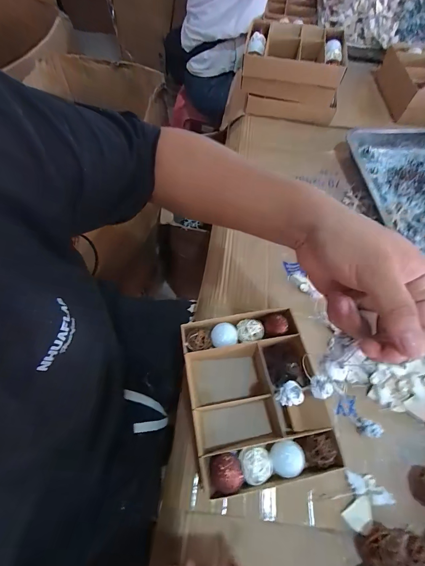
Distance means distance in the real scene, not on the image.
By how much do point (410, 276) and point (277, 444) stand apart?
258 mm

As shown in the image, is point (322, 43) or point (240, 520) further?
point (322, 43)

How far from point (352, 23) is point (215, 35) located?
403 millimetres

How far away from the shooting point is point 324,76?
0.568 metres

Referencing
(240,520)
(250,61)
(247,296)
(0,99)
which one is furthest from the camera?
(250,61)

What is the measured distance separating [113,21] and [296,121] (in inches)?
79.64

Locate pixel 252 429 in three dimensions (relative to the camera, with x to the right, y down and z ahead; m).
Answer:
(0.054, 0.195, 0.379)

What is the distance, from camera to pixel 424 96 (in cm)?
61.4

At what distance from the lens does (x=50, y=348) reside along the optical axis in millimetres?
275

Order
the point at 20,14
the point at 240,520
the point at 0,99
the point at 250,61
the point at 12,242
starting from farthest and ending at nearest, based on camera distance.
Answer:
the point at 20,14 > the point at 250,61 > the point at 240,520 > the point at 12,242 > the point at 0,99

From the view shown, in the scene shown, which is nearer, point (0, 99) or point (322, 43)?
point (0, 99)

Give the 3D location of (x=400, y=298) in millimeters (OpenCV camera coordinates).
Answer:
(121, 10, 182)

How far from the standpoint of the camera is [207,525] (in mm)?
335

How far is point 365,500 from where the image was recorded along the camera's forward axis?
0.347 metres

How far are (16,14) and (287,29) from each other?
1.410 meters

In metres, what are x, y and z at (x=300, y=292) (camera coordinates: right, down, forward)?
(0.146, 0.015, 0.473)

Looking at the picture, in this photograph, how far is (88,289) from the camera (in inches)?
14.13

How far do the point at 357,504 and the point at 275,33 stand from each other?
846 millimetres

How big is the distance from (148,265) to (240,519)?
748mm

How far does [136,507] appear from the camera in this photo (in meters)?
0.409

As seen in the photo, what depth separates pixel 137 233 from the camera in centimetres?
84.7

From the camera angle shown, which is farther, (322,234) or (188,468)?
(188,468)

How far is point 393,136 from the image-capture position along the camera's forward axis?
2.036 ft
